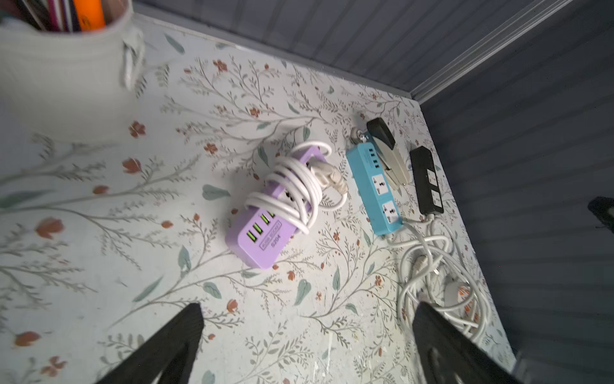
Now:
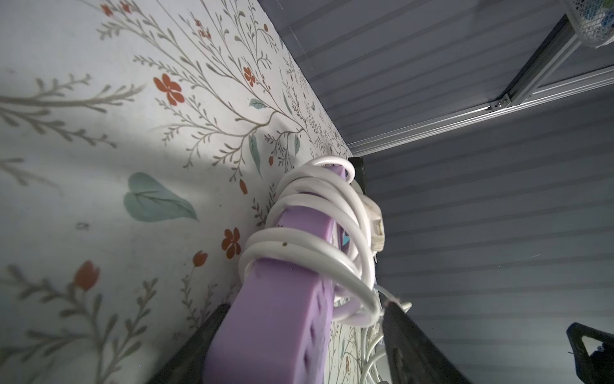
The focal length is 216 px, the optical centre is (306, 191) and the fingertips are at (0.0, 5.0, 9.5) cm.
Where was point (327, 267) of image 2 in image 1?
[263, 204]
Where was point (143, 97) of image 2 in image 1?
[201, 157]
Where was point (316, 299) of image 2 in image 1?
[258, 215]
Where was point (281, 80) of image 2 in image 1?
[286, 94]
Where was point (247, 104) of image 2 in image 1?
[254, 130]
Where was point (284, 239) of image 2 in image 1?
[250, 197]
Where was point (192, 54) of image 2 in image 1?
[217, 125]
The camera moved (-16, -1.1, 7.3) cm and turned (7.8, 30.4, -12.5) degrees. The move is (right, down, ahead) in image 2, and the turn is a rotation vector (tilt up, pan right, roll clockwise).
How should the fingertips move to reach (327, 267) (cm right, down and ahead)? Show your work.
Same point in image 1: (263, 204)
Lens distortion: small
With the camera's turn undone = (263, 204) rotated by (-7.8, -30.4, 12.5) degrees = (106, 215)
Shift in x = 106 − 327 = -221 px
Pixels from centre = 106 − 306 = -200 px
Depth = (focal length × move right − pixels from centre × move ahead) ÷ shift = (216 × (-16) − (-200) × 7.3) ÷ (-221) = (-3456 − (-1460)) ÷ (-221) = -1996 ÷ (-221) = 9.0 cm
Right of the camera ≈ 0.9 cm
Down from the camera ≈ 3.0 cm
Offset = (right, down, depth) − fingertips = (0.9, 3.0, 9.0) − (0.0, 5.0, 9.5) = (0.9, -2.0, -0.5) cm
Between the fingers? no
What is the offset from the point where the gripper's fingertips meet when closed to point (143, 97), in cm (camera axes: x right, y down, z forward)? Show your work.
Same point in image 1: (201, 157)
Lens distortion: small
With the camera's turn undone = (201, 157) rotated by (-7.8, -30.4, 12.5) degrees = (7, 125)
Shift in x = 7 − 143 = -136 px
Pixels from centre = 7 − 306 = -299 px
Depth = (focal length × move right − pixels from centre × move ahead) ÷ shift = (216 × (-16) − (-299) × 7.3) ÷ (-136) = (-3456 − (-2182.7)) ÷ (-136) = -1273.3 ÷ (-136) = 9.4 cm
Right of the camera ≈ -7.2 cm
Down from the camera ≈ -3.9 cm
Offset = (right, down, depth) − fingertips = (-7.2, -3.9, 9.4) − (0.0, 5.0, 9.5) = (-7.2, -8.9, -0.1) cm
Between the fingers? no
